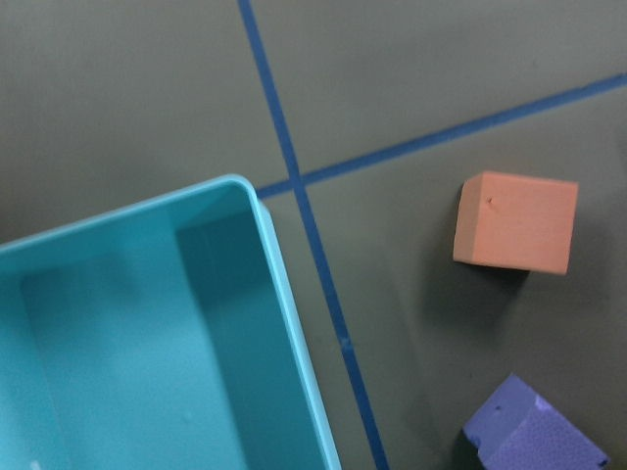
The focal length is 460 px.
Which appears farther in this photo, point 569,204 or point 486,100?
point 486,100

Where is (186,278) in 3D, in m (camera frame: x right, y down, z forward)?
(-0.106, 0.034, 0.378)

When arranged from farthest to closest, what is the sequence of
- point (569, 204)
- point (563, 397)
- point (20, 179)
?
point (20, 179), point (563, 397), point (569, 204)

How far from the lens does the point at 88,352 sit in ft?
1.261

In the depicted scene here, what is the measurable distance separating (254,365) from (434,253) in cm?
17.3

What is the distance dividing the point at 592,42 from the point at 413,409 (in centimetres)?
32.3

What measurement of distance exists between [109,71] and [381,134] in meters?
0.233

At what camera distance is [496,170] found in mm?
362

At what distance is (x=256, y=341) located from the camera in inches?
14.78

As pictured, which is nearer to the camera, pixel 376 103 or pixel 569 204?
pixel 569 204

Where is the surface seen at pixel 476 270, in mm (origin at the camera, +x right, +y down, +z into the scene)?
(130, 26, 364)

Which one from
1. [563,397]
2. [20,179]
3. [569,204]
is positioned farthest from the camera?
[20,179]

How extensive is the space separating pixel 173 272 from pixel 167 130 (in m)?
0.118

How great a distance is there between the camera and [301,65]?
1.215ft

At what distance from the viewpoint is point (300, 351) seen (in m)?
0.285

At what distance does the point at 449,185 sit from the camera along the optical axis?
14.33 inches

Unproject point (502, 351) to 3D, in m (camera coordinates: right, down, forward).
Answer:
(0.150, 0.090, 0.363)

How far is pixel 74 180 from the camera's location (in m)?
0.384

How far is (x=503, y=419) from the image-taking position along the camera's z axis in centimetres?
32.8

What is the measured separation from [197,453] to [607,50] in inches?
18.23

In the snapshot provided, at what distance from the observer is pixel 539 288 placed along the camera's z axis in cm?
36.1

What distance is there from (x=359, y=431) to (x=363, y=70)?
11.51 inches

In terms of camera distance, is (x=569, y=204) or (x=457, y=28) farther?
(x=457, y=28)
